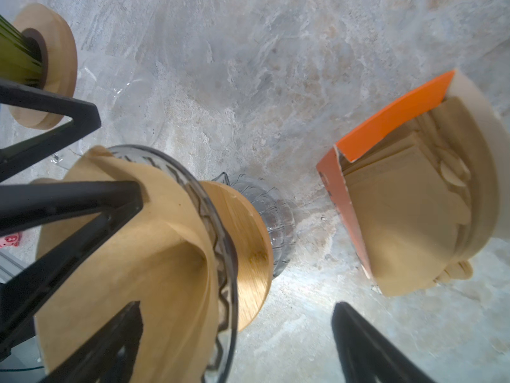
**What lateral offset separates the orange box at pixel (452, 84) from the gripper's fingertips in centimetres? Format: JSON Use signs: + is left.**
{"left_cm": -9.3}

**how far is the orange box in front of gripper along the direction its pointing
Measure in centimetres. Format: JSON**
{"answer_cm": 3.8}

